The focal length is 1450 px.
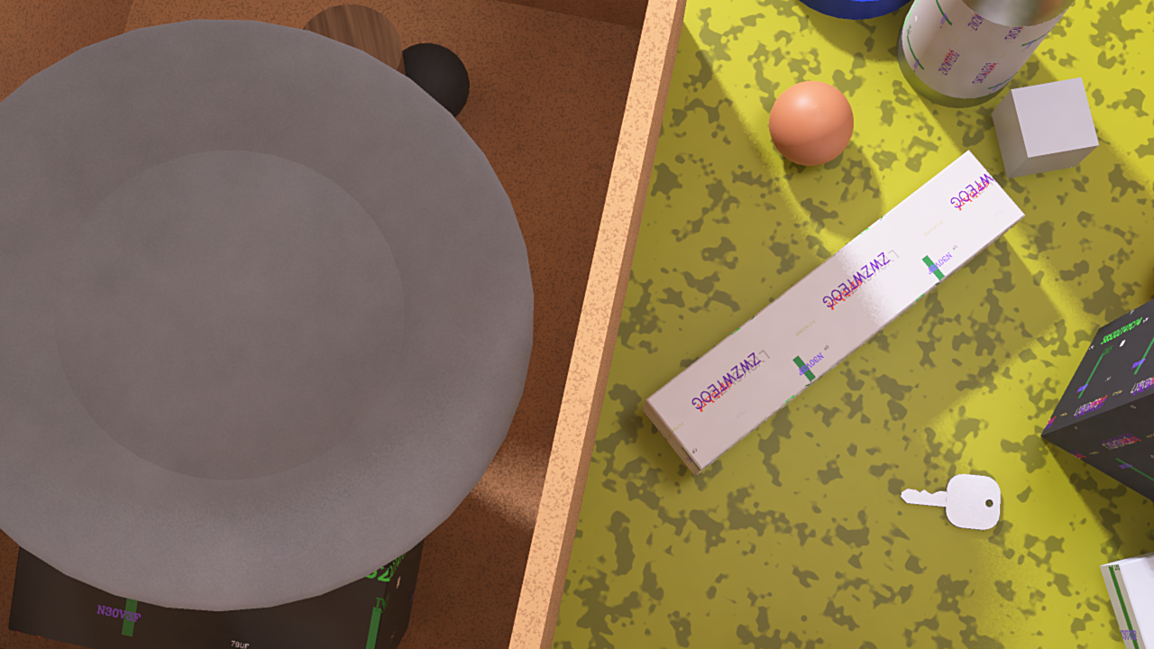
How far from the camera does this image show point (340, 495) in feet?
1.862

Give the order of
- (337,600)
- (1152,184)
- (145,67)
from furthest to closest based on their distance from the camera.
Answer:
1. (1152,184)
2. (337,600)
3. (145,67)

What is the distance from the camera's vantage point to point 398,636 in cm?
67.8

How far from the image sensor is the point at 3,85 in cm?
64.9

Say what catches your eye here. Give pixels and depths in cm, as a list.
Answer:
- box (831, 313): 70.2 cm
- block (1044, 127): 72.3 cm

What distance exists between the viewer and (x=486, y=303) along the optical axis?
0.556m

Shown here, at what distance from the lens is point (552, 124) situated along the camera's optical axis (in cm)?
75.9

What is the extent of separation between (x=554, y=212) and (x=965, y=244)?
0.206 meters

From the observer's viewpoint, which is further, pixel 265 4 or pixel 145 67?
pixel 265 4

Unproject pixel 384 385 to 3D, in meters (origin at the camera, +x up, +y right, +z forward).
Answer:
(-0.024, -0.075, 0.566)

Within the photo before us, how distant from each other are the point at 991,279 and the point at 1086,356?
0.199ft

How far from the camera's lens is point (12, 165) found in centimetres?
50.2

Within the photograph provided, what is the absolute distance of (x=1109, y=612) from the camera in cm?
71.2

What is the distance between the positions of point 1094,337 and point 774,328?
0.561 feet

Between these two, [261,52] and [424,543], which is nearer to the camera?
[261,52]

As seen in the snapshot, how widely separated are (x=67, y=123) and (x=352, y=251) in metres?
0.111

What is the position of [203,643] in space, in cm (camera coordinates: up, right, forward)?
(-13.6, -15.9, 61.8)

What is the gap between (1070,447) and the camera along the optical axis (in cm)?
71.7
